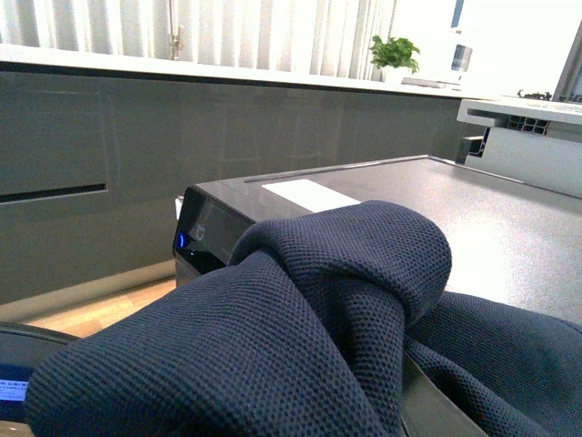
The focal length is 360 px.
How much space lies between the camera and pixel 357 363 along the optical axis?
66mm

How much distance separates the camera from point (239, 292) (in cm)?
7.2

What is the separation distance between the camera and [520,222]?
418 mm

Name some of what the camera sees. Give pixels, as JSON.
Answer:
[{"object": "washer", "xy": [382, 195]}]

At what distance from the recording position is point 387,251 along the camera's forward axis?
0.075m

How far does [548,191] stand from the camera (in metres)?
0.574

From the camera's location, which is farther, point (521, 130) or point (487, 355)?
point (521, 130)

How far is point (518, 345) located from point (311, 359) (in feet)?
0.243

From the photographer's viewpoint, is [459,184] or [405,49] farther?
[405,49]

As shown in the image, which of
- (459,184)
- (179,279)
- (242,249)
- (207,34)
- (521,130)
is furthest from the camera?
(207,34)

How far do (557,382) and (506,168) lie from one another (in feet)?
2.141

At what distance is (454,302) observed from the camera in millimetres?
106

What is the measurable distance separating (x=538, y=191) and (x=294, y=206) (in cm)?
43.6

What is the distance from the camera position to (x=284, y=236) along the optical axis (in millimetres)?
78

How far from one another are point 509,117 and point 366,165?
30.1cm

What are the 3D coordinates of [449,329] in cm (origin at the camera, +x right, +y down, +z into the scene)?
(4.6, 3.1, 10.4)

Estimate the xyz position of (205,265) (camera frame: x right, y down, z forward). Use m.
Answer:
(-0.088, 0.044, 0.374)

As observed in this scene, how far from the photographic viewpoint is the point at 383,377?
65mm
